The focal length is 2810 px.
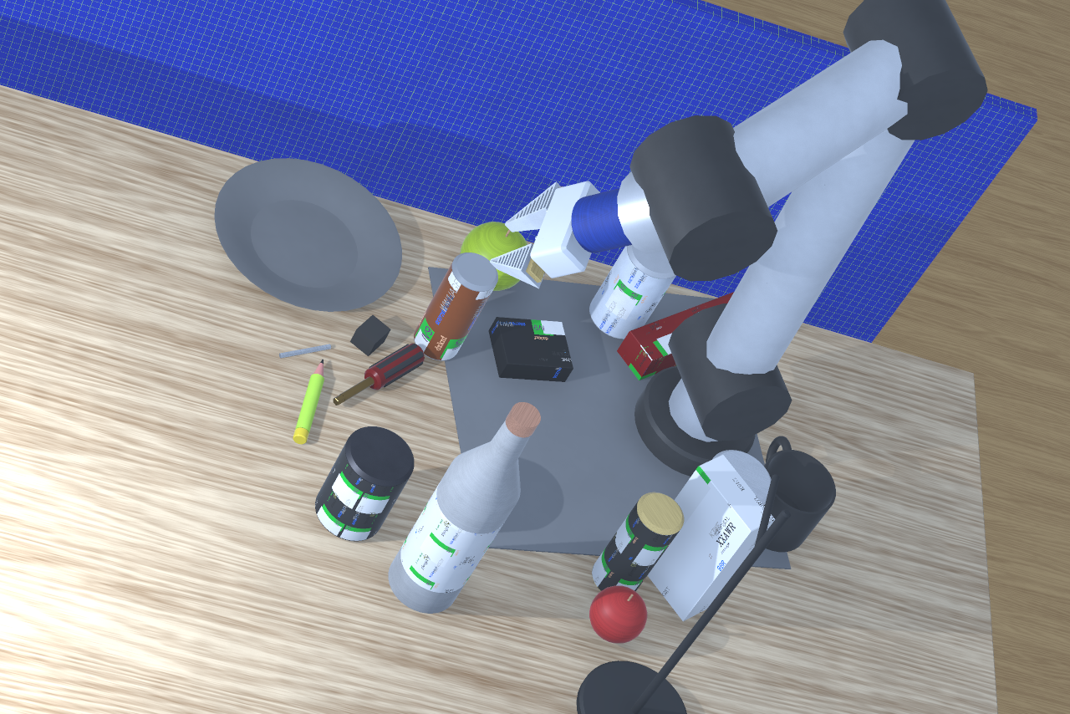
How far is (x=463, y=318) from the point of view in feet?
9.976

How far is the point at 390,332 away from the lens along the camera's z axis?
10.184ft

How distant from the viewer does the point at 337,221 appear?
317.0 cm

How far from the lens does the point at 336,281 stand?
311.5cm

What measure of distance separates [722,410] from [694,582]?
0.198m

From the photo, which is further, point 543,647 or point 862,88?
point 543,647

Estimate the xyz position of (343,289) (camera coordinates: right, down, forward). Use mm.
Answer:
(-211, -74, 3106)

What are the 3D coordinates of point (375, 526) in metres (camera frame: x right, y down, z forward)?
(-0.164, 0.175, 2.897)

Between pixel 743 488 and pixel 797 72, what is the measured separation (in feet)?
2.334

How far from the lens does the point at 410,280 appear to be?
3.162 metres

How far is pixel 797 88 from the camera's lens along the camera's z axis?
8.661ft

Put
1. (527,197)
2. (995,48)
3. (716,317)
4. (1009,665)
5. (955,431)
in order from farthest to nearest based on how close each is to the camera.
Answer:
(995,48) > (1009,665) > (527,197) > (955,431) > (716,317)

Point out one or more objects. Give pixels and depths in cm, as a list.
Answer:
- marker (309, 405): 297.8 cm
- can (364, 483): 283.2 cm

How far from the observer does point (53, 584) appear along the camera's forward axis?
2744 millimetres

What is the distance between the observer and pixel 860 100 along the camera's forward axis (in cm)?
262.8

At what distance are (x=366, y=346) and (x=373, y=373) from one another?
0.156 ft

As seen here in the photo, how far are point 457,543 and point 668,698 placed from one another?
0.302 meters

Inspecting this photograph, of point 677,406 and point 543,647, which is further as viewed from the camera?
point 677,406
